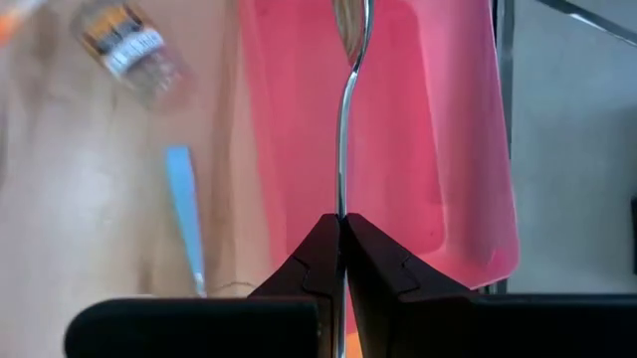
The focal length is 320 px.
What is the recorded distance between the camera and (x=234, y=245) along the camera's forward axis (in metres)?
0.236

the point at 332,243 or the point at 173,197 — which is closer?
the point at 332,243

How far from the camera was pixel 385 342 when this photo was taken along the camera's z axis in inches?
2.76

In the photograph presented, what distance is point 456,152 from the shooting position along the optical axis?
29.6cm

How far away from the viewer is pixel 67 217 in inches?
7.81

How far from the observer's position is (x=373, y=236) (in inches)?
3.52

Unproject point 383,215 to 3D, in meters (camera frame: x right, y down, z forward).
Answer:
(0.059, 0.033, 0.285)

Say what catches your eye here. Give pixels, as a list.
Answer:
- metal spoon (346,109)

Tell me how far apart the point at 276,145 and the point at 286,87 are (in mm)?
47

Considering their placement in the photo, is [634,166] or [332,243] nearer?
[332,243]

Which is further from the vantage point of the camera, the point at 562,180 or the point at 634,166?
the point at 634,166

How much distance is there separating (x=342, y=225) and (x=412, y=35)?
0.264 metres

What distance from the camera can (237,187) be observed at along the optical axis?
0.238m

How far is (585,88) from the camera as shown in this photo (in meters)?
1.910

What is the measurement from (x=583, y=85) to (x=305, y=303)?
251.1 cm

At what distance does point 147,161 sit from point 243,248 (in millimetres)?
89

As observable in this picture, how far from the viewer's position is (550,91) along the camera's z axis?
179.0cm

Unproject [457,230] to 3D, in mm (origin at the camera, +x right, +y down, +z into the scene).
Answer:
(131, 49, 301)
